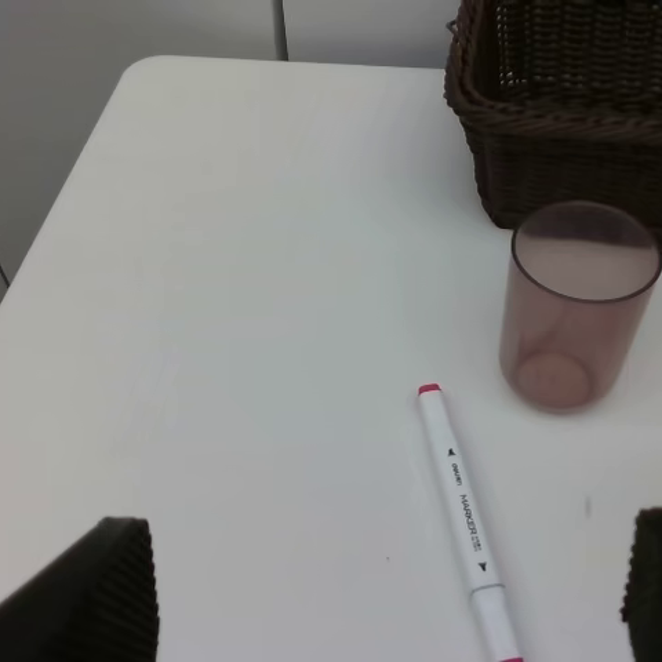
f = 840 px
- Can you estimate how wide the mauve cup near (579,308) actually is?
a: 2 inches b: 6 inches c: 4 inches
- a
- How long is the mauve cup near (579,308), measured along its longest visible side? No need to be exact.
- 4 inches
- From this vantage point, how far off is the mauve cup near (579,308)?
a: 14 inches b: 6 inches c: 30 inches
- a
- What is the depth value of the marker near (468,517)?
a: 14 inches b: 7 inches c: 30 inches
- a
